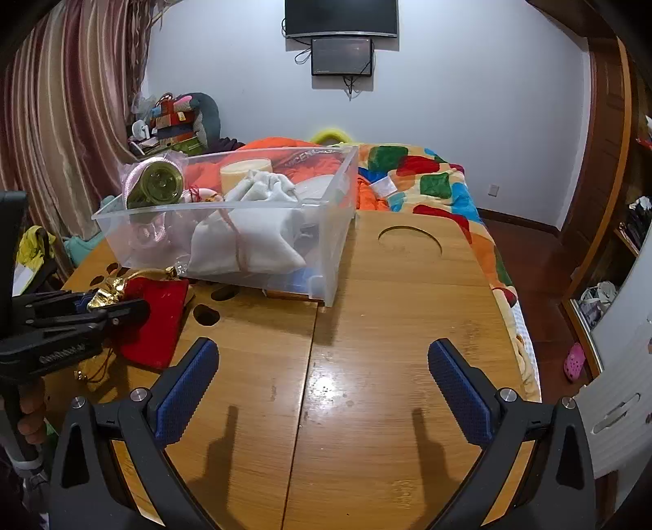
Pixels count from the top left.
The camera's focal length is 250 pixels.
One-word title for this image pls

Bedroom

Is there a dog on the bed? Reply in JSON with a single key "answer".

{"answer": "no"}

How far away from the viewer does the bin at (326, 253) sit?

about 6.0 inches

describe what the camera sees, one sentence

A gripper's open jaws face a wooden table holding a clear plastic tub of assorted items and a red pouch, with a colorful patchwork-style bedspread, striped curtains and a wall-mounted screen behind.

